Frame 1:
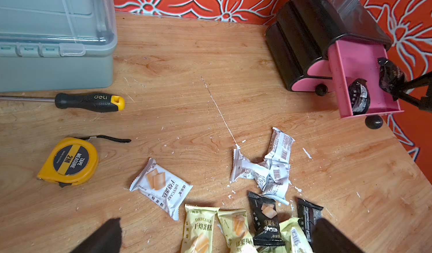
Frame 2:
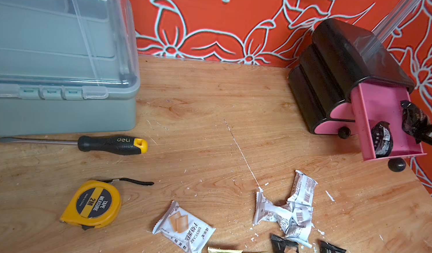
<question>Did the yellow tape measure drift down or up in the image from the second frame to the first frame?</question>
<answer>Up.</answer>
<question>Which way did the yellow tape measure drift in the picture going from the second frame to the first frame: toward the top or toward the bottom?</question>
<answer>Toward the top.</answer>
